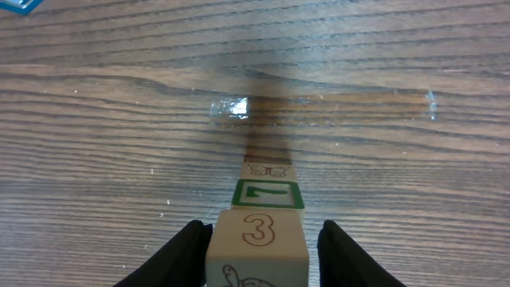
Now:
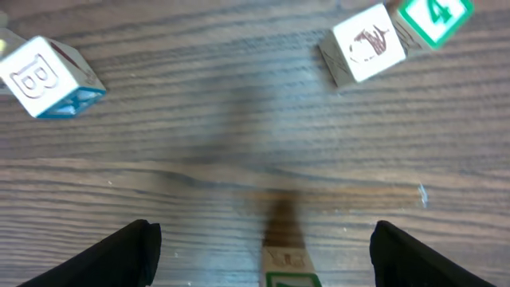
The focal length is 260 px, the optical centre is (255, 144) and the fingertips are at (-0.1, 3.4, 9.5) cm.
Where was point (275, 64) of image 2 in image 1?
out of view
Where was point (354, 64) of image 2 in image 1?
out of view
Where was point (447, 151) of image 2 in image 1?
[465, 47]
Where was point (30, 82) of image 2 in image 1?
out of view
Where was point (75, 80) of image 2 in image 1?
out of view
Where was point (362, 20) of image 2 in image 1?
out of view
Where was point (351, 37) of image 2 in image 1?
out of view
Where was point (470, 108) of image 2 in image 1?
out of view
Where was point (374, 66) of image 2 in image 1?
out of view
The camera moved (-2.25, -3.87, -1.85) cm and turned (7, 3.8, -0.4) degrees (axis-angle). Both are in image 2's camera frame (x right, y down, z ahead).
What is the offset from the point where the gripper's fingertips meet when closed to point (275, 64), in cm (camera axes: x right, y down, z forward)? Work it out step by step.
In image 1: out of view, so can't triangulate
Estimated depth ~ 16.2 cm
Right of the camera = (x - centre x) * depth / focal length = (275 - 255) * 16.2 / 260 = 1.2 cm
Down from the camera = (y - centre y) * depth / focal length = (64 - 144) * 16.2 / 260 = -5.0 cm
From the fingertips = (right, down, depth) - fingertips = (1.2, -5.0, 16.2) - (-0.1, 3.4, 9.5) = (1.3, -8.4, 6.7) cm
Is that point where the fingertips would close? no
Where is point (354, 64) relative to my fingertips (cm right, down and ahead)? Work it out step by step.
In image 1: out of view, so can't triangulate
Estimated depth ~ 13.3 cm
Right of the camera = (x - centre x) * depth / focal length = (354 - 255) * 13.3 / 260 = 5.1 cm
Down from the camera = (y - centre y) * depth / focal length = (64 - 144) * 13.3 / 260 = -4.1 cm
From the fingertips = (right, down, depth) - fingertips = (5.1, -4.1, 13.3) - (-0.1, 3.4, 9.5) = (5.2, -7.5, 3.8) cm
Is that point where the fingertips would close? no
